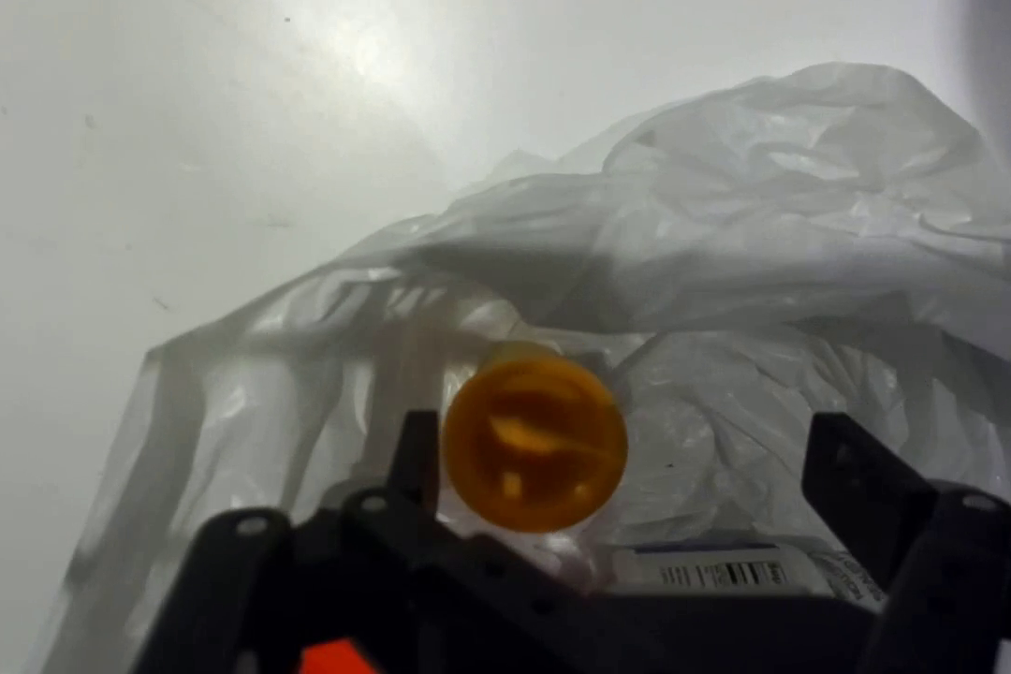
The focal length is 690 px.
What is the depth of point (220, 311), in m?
0.236
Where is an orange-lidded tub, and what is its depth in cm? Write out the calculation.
Position in the image: (534, 445)
Endpoints: (460, 389), (609, 498)
Apparent size = √((609 − 460)² + (498 − 389)²) = 185 px
Physical size ≈ 5.1 cm
Distance = focal length × physical size / apparent size = 690 × 5.1 / 185 = 19.0 cm
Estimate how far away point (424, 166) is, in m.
0.225
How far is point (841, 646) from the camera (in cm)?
8.6
